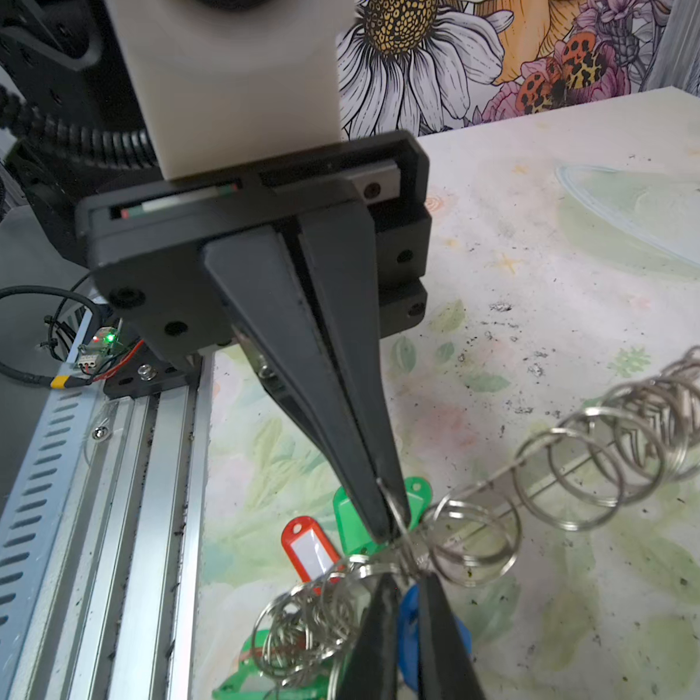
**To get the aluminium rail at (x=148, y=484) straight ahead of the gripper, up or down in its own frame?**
Down.

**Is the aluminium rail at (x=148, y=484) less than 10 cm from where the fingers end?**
No.

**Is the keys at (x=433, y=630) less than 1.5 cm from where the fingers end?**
No.

